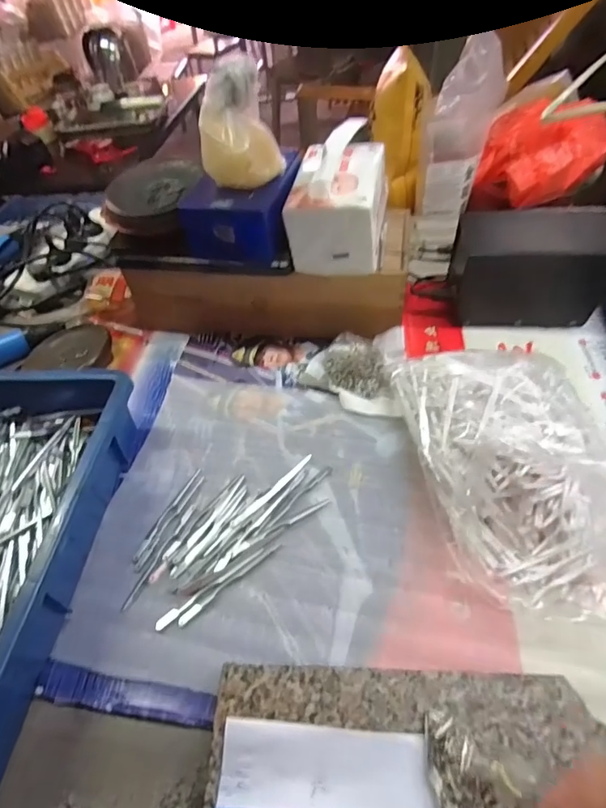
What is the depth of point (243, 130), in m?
0.40
